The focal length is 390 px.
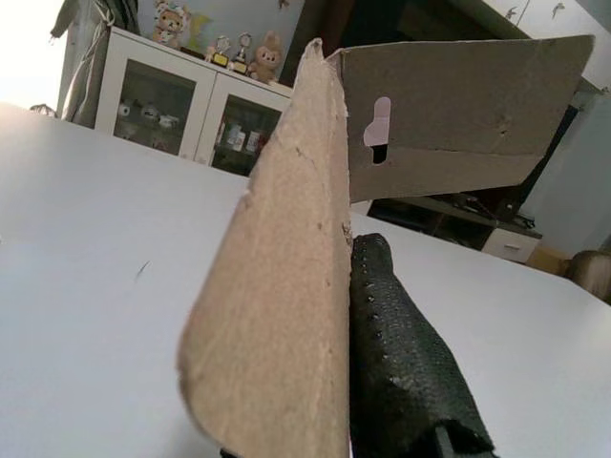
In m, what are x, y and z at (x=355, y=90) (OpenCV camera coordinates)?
(0.015, -0.040, 0.117)

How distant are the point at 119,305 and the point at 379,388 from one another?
256 millimetres

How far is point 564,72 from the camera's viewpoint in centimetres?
11.0

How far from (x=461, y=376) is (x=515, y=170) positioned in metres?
0.101

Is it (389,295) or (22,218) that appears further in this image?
(22,218)

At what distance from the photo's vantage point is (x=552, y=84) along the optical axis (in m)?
0.113

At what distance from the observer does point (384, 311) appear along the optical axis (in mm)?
67

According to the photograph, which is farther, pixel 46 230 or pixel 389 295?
pixel 46 230

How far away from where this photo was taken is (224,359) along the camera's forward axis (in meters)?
0.047

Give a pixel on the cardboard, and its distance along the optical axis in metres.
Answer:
[276, 316], 0.058 metres

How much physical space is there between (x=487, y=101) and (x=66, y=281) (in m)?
0.289

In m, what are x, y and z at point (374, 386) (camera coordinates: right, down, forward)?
(0.011, 0.026, 0.062)

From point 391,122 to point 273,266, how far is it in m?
0.082

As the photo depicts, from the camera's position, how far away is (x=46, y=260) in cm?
29.2

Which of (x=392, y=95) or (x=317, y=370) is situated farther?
(x=392, y=95)

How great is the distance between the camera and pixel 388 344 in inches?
2.47

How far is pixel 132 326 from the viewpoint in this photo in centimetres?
25.7

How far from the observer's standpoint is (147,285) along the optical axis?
30.6 cm
